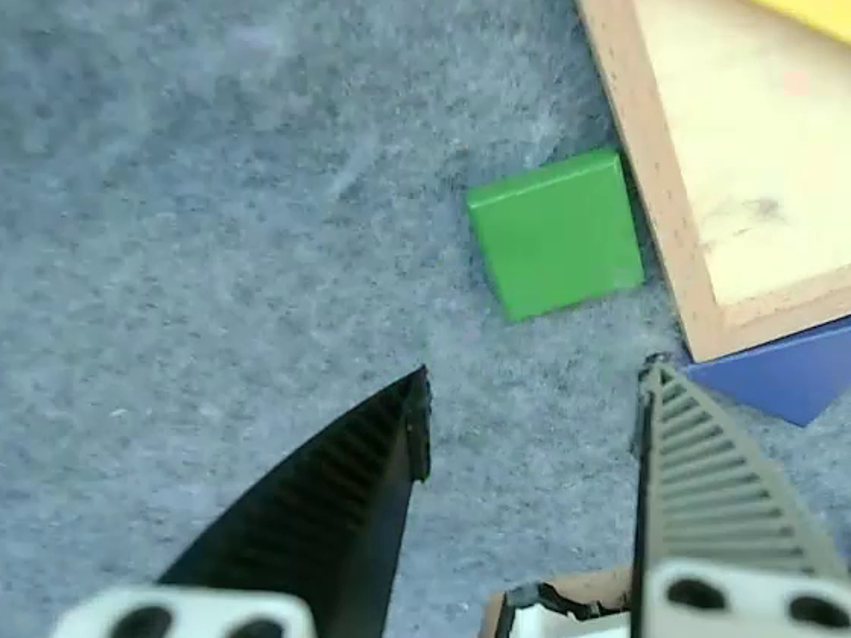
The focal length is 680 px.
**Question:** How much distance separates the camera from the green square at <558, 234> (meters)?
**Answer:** Close to 0.156 m.

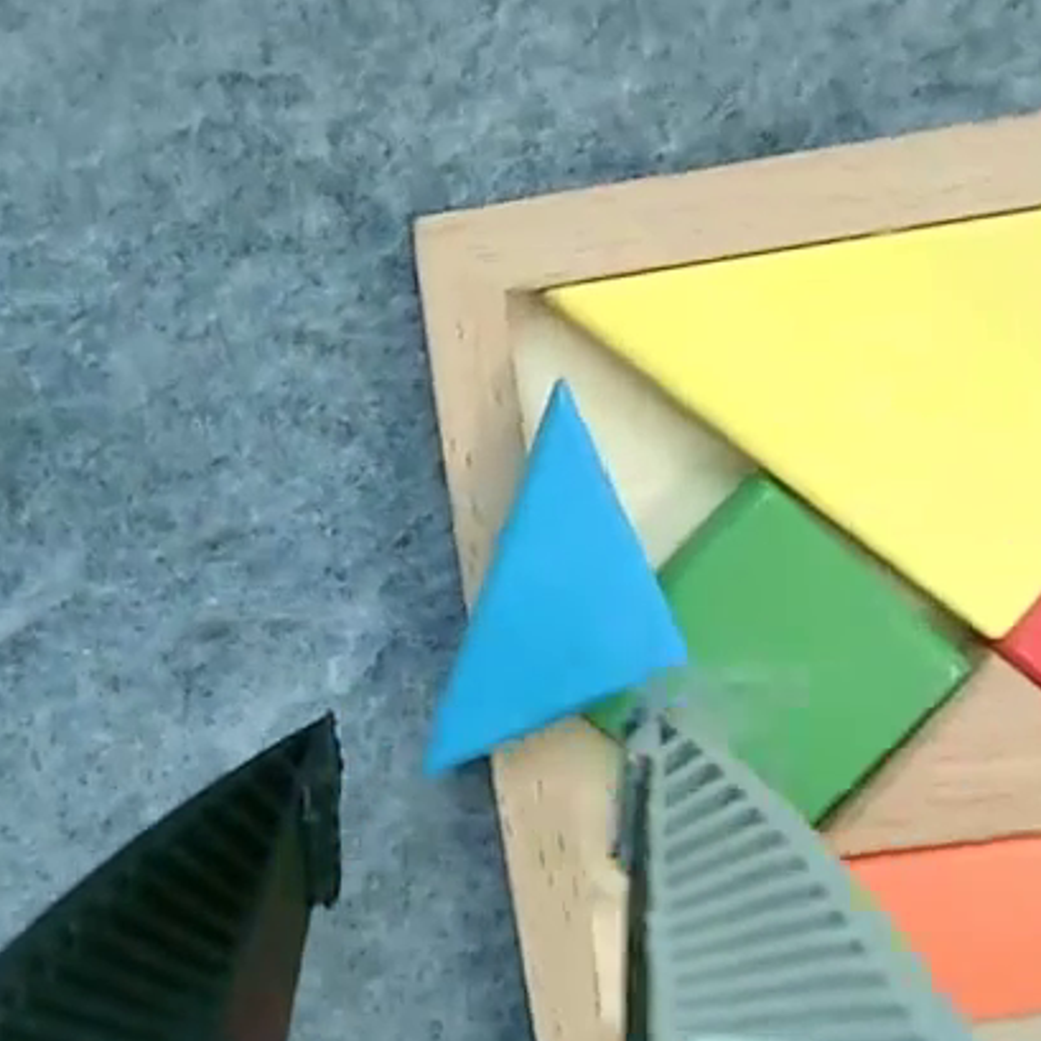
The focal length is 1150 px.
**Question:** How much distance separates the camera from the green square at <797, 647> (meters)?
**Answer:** Close to 0.137 m.

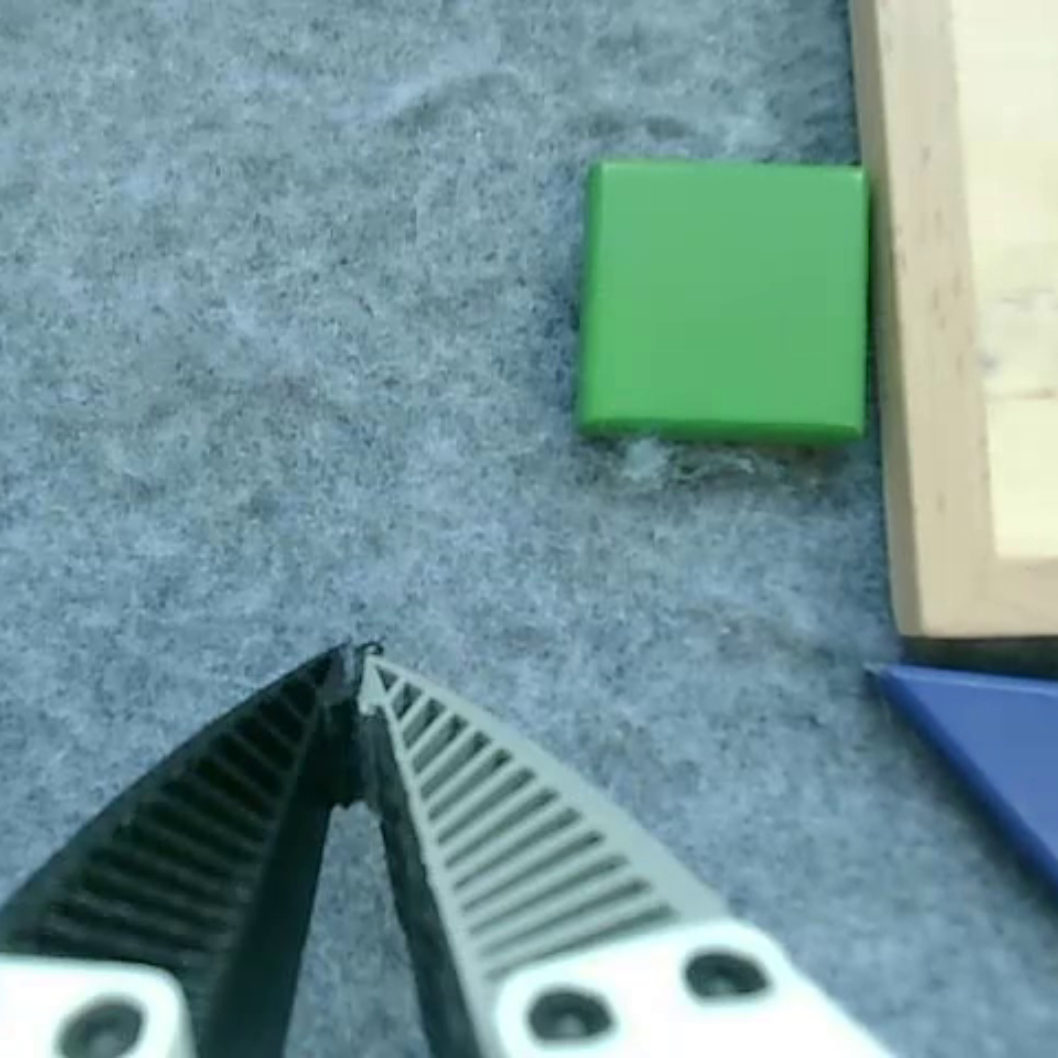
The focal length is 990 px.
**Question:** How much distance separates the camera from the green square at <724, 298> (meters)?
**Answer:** Close to 0.124 m.

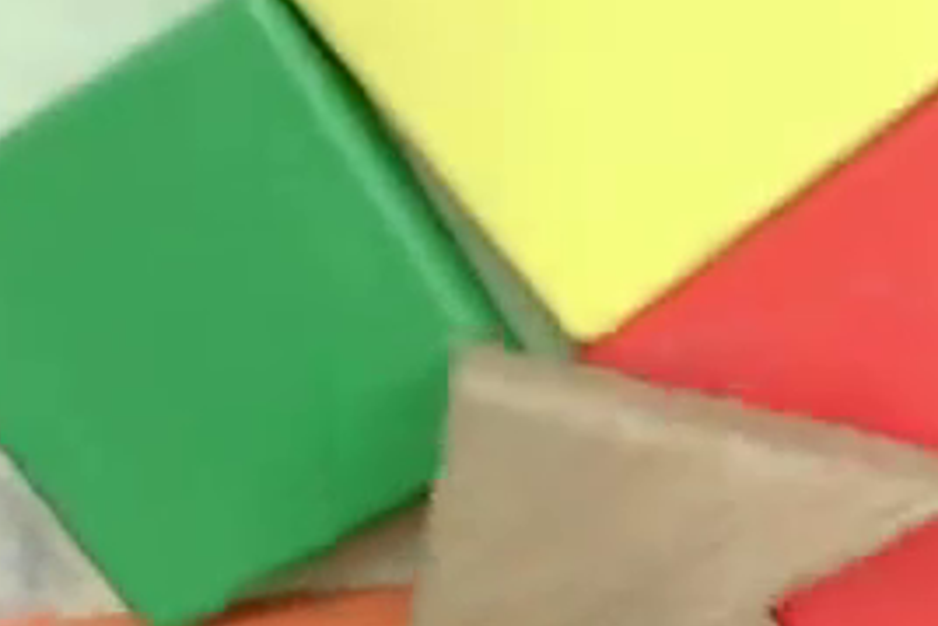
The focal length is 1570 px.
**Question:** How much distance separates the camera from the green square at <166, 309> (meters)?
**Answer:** Close to 0.108 m.

